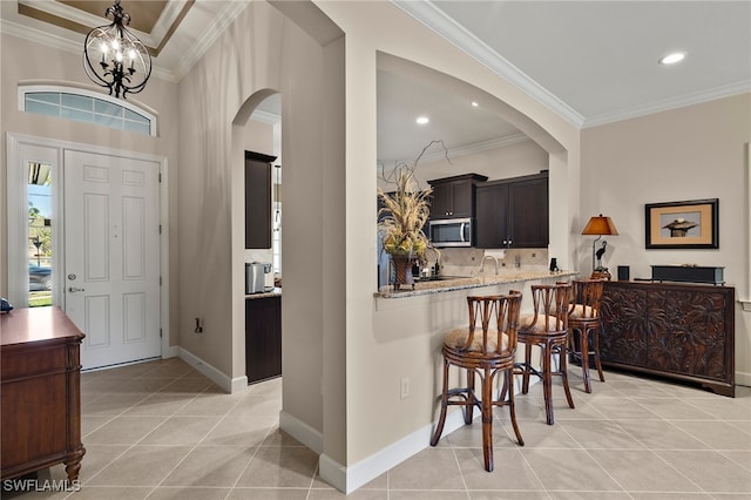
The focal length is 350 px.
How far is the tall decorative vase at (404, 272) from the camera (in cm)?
220.5
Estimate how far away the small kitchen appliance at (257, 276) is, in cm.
351.4
